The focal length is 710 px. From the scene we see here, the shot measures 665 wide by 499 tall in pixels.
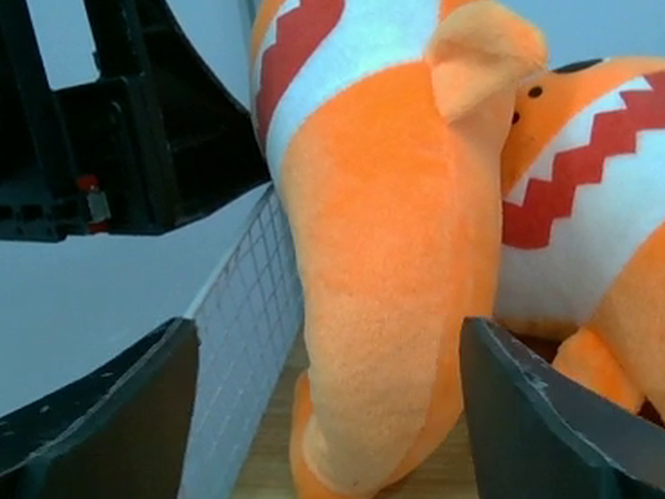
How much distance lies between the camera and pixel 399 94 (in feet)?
0.614

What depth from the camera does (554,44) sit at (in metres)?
0.525

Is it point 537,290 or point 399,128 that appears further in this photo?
point 537,290

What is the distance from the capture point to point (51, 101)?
8.67 inches

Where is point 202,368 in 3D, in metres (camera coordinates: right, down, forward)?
(-0.040, 0.037, 0.220)

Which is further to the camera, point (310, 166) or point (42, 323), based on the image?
point (42, 323)

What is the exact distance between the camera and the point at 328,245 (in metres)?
0.183

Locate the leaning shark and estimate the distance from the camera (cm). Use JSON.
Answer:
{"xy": [375, 211], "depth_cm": 18.0}

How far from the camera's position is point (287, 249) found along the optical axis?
0.289 meters

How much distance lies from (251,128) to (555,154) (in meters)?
0.110

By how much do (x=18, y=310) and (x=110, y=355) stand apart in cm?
10.3

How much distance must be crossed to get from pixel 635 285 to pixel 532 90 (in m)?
0.090

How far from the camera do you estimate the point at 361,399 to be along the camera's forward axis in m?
0.177

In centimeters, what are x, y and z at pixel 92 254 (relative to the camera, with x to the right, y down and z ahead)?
(-20.0, 0.4, 59.4)

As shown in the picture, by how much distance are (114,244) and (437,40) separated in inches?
18.83

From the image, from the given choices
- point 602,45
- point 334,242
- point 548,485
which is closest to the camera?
point 548,485

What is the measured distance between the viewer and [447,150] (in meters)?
0.181

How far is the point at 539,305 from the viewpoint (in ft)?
0.786
